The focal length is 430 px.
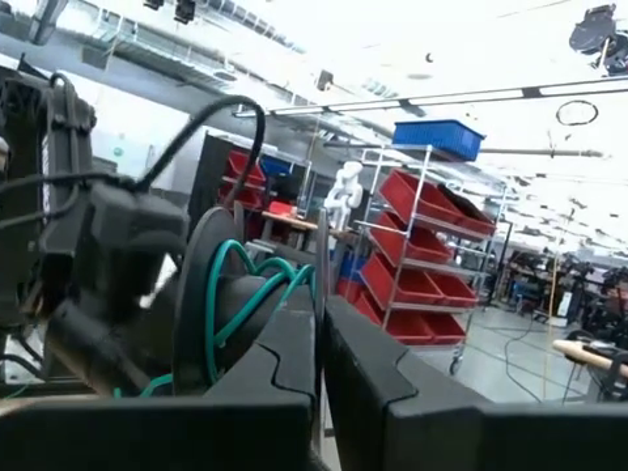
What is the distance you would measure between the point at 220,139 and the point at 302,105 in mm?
1224

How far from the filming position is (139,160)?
4614 millimetres

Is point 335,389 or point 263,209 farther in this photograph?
point 263,209

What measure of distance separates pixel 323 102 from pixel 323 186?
1.053m

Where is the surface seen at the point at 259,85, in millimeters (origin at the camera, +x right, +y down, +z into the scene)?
(-711, -1927, 5399)

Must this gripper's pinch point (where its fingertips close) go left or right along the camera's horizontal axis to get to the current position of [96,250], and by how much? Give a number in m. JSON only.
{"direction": "left", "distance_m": 0.137}

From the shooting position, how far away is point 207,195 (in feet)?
15.665

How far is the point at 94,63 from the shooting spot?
477.0 centimetres

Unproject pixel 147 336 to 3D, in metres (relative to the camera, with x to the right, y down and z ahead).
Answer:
(-0.103, 0.063, 0.252)

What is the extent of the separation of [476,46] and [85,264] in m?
4.555

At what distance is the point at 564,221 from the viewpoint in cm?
530.3

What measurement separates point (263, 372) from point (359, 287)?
3442 mm

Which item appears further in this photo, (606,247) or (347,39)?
(606,247)

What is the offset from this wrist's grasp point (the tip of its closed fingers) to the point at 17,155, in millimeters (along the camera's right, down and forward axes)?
(-307, -102, 299)

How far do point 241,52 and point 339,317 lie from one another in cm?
553.4

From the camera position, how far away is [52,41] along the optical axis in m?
4.440

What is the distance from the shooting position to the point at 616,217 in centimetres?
507.7

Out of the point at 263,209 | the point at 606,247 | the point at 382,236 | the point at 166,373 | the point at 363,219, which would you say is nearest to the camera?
the point at 166,373

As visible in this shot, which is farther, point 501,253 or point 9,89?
point 501,253

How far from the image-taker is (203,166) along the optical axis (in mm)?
4894

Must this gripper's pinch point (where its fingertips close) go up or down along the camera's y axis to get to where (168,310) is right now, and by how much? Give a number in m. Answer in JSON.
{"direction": "down", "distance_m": 0.028}

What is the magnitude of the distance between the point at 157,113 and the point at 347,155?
2383mm

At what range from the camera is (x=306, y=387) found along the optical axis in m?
0.061

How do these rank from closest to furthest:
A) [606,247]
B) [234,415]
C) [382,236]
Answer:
[234,415] < [382,236] < [606,247]

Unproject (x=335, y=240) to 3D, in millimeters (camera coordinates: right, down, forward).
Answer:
(174, 40, 3676)

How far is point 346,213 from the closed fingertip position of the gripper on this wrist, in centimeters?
350.8

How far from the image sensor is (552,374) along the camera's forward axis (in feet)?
13.964
